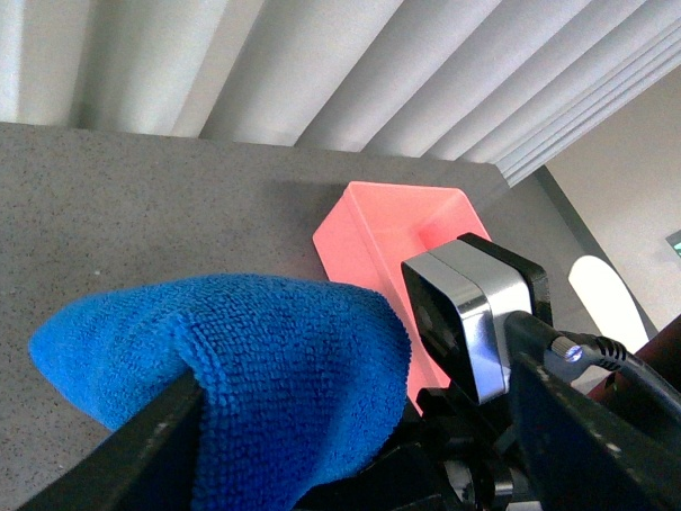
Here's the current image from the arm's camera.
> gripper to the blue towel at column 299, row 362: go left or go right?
That's left.
